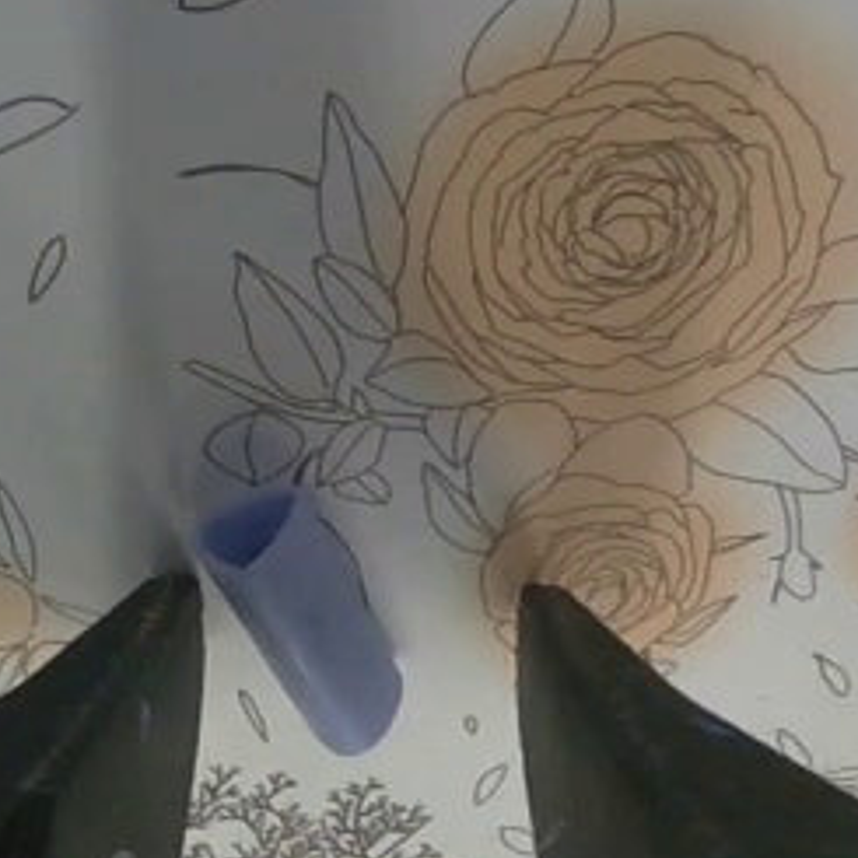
Point to a short blue-purple pen cap.
(302,614)
